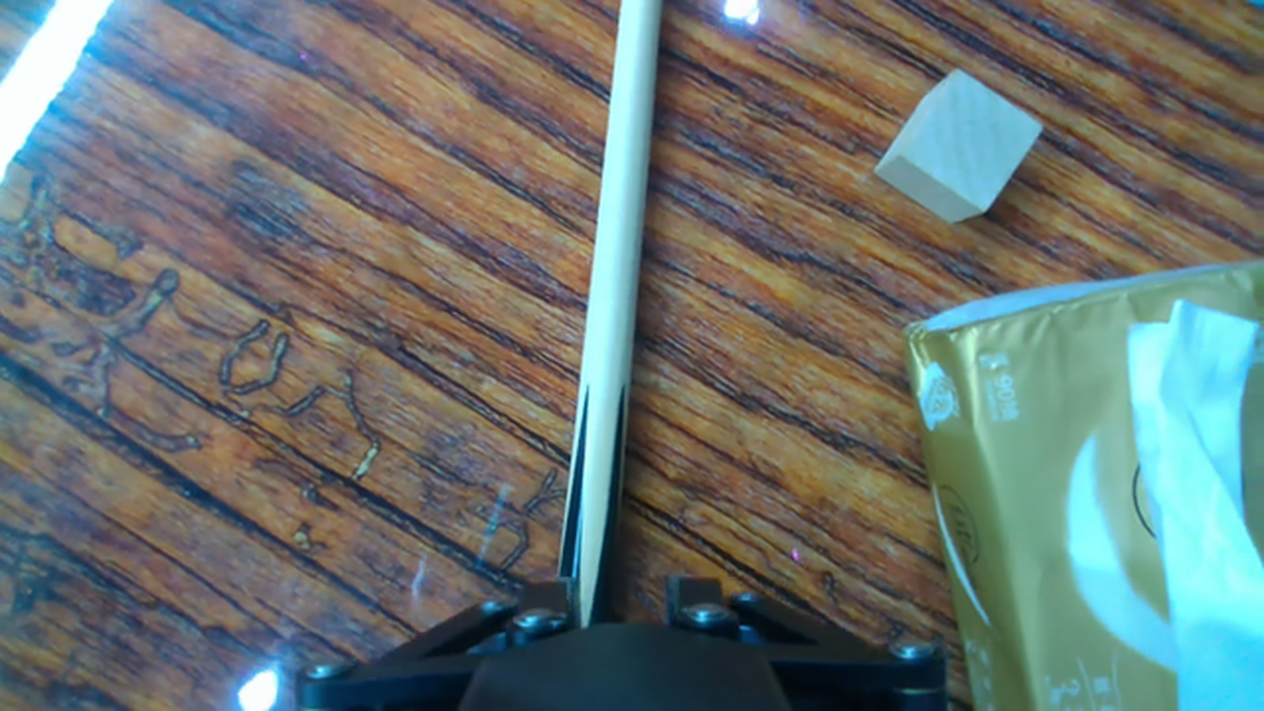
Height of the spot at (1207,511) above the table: 0.07 m.
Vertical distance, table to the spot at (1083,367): 0.05 m.
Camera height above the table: 0.29 m.
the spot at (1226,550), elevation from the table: 0.07 m.
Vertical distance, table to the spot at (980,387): 0.05 m.
